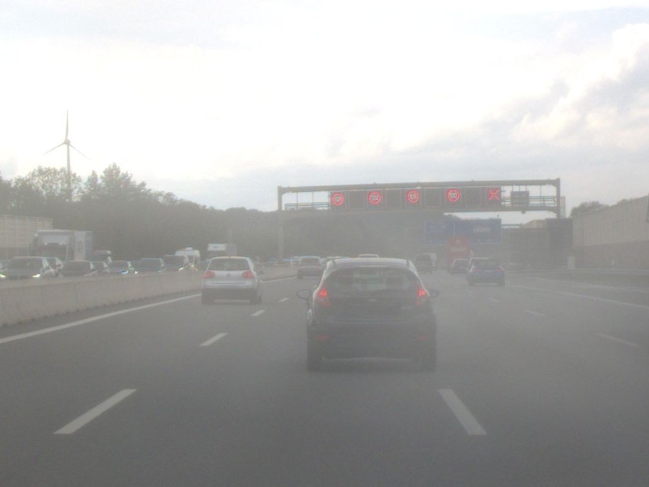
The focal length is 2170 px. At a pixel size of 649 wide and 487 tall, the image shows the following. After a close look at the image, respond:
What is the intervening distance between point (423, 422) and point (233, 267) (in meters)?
45.9

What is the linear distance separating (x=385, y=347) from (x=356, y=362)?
2.74 feet

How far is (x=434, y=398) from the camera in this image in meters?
22.4

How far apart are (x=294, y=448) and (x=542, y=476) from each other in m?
2.89

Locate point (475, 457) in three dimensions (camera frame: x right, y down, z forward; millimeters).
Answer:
(1126, 1588, 16160)

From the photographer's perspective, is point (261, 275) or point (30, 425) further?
point (261, 275)

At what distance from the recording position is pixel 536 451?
54.1 feet

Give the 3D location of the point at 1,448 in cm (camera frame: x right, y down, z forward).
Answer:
(-252, 159, 1695)

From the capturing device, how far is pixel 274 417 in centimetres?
2018

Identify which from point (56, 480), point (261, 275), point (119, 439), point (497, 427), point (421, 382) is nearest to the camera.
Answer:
point (56, 480)

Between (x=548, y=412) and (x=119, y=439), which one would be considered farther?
(x=548, y=412)

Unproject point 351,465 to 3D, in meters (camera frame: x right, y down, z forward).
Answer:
(0.20, 1.59, 15.71)

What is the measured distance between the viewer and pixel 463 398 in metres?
22.3

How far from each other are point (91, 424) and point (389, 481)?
5359 mm

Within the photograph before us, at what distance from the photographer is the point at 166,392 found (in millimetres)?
23430

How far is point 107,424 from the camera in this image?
19.3 meters

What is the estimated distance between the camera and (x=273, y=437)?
17.8m

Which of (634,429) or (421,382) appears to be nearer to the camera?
(634,429)

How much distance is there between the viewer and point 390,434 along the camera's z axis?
1836cm

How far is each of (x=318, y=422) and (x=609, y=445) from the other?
321cm

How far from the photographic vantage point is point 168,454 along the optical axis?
16.4m

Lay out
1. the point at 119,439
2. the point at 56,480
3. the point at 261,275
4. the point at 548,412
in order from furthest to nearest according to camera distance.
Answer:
the point at 261,275
the point at 548,412
the point at 119,439
the point at 56,480

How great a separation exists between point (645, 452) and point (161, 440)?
3946 mm
